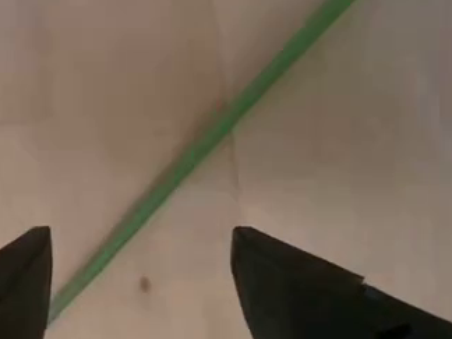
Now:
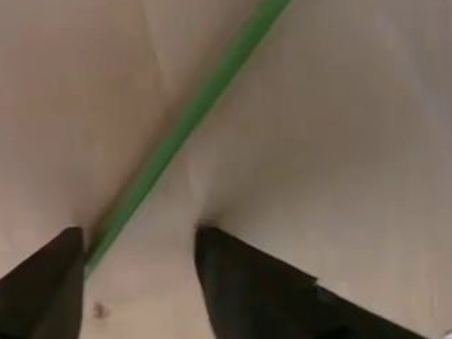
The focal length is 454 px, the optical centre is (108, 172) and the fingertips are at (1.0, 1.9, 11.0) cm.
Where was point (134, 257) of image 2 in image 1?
[174, 236]
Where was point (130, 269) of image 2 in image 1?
[170, 248]
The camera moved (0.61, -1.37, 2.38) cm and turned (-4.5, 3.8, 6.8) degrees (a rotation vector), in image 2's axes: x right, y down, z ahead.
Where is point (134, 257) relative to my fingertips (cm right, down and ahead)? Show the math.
Match in image 1: (174, 236)
Lens distortion: small
Corrected for the turn = (174, 236) rotated by (4.5, -3.8, -6.8) degrees = (148, 193)
Disparity in y = 193 - 257 = -64 px
Pixels from centre = 193 - 172 = 21 px
Depth = (focal length * move down - pixels from centre * move ahead) / disparity = (454 * (-1.37) - 21 * 2.38) / (-64) = (-621.98 - 49.98) / (-64) = -671.96 / (-64) = 10.5 cm
Right of the camera = (x - centre x) * depth / focal length = (134 - 108) * 10.5 / 454 = 0.6 cm
Down from the camera = (y - centre y) * depth / focal length = (257 - 172) * 10.5 / 454 = 2.0 cm
From the fingertips = (right, down, depth) - fingertips = (0.6, 2.0, 10.5) - (1.0, 1.9, 11.0) = (-0.4, 0.1, -0.5) cm
Between the fingers? yes
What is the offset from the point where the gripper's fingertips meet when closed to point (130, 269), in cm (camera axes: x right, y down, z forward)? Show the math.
Match in image 1: (170, 248)
Lens distortion: small
Corrected for the turn = (170, 248) rotated by (4.5, -3.8, -6.8) degrees = (145, 205)
Disparity in y = 205 - 269 = -64 px
Pixels from centre = 205 - 172 = 33 px
Depth = (focal length * move down - pixels from centre * move ahead) / disparity = (454 * (-1.37) - 33 * 2.38) / (-64) = (-621.98 - 78.54) / (-64) = -700.52 / (-64) = 10.9 cm
Right of the camera = (x - centre x) * depth / focal length = (130 - 108) * 10.9 / 454 = 0.5 cm
Down from the camera = (y - centre y) * depth / focal length = (269 - 172) * 10.9 / 454 = 2.3 cm
From the fingertips = (right, down, depth) - fingertips = (0.5, 2.3, 10.9) - (1.0, 1.9, 11.0) = (-0.5, 0.4, -0.1) cm
Between the fingers? yes
